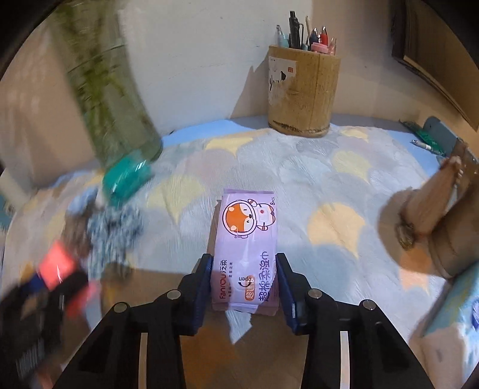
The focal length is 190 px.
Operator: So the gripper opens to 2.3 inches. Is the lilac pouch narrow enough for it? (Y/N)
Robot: Y
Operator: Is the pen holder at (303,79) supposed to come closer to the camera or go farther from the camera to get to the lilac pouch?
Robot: closer
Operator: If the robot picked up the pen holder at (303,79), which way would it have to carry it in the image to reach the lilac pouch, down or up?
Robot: down
